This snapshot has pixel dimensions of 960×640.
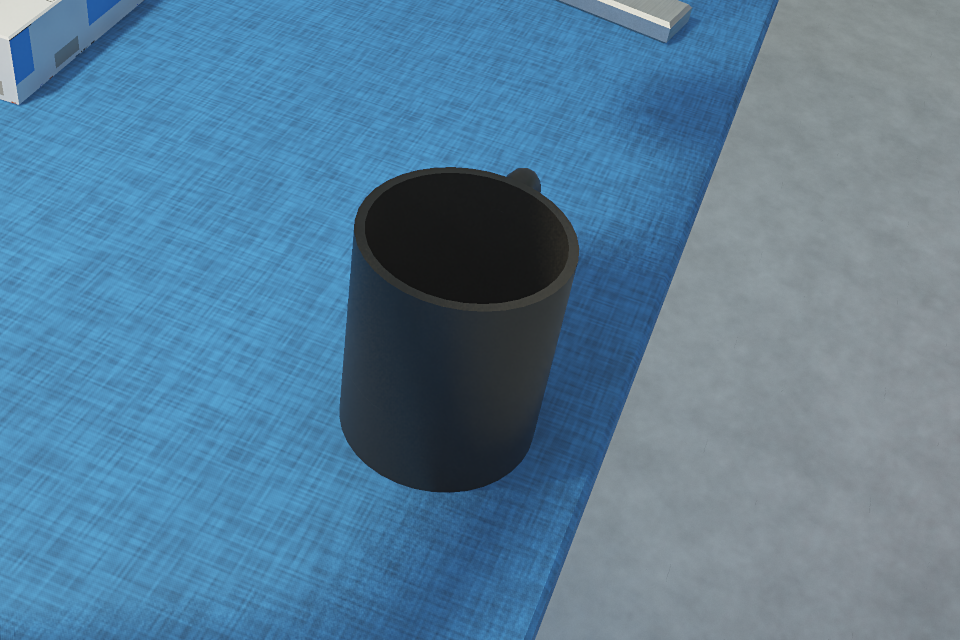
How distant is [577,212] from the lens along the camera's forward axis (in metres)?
0.477

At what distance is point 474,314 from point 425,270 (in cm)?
7.2

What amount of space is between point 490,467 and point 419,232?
77 millimetres

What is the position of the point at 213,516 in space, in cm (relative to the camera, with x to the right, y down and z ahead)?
(-7.9, 5.8, 34.2)

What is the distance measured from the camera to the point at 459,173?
13.91 inches

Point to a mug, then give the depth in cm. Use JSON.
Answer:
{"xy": [440, 357], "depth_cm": 32.1}

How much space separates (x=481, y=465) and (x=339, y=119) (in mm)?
207

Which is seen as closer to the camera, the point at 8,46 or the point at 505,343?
the point at 505,343

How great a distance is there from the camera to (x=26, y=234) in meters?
0.421

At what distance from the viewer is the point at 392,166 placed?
1.584 ft

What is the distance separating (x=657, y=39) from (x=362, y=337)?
1.056 ft

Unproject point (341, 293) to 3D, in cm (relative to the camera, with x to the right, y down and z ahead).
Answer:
(-5.0, -1.0, 42.1)

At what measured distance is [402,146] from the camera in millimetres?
494

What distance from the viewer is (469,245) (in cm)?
37.2

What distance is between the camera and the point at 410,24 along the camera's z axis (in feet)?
1.876

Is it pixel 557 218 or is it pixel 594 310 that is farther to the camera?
pixel 594 310

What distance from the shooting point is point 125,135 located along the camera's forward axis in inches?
18.63

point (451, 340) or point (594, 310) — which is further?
point (594, 310)
